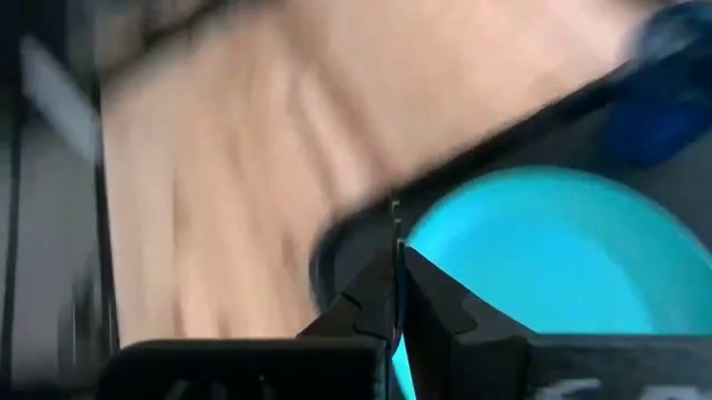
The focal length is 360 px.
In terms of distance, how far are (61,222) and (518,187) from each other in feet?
2.145

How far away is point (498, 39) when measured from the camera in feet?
1.400

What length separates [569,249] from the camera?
319mm

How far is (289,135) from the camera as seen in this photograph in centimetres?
47.4

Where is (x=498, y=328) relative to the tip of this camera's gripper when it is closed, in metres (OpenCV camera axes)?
(0.013, 0.003, -0.048)

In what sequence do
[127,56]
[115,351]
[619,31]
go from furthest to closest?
[127,56]
[115,351]
[619,31]

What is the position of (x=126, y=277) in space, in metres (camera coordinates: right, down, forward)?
(-0.315, 0.101, 0.475)

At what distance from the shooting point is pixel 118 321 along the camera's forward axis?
17.84 inches

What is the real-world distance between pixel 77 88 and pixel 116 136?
128 mm

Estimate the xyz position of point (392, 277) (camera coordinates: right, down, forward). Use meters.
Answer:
(0.007, 0.017, 0.083)

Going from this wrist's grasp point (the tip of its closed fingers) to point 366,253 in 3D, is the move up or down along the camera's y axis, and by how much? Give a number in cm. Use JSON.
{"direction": "down", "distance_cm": 3.6}

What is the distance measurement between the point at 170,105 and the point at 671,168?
648mm

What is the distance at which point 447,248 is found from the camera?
1.127ft

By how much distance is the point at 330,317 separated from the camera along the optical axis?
0.211 ft

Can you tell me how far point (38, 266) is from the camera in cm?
53.7

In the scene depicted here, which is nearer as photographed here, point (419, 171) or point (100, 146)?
point (419, 171)

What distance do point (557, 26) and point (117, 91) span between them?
693 mm

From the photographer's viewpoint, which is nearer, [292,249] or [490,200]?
[490,200]

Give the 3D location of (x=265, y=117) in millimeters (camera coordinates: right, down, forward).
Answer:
(-135, -117, 499)

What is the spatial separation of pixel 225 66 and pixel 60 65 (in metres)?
0.283

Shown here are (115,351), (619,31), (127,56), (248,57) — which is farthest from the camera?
(127,56)

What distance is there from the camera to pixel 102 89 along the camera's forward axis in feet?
2.119

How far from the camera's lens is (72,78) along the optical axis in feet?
1.986

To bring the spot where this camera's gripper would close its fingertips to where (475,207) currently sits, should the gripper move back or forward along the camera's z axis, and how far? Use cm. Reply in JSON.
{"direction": "forward", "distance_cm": 23.2}

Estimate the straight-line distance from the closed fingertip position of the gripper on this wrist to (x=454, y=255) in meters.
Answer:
0.248

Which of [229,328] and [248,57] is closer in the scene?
[229,328]

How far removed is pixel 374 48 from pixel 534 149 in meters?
0.250
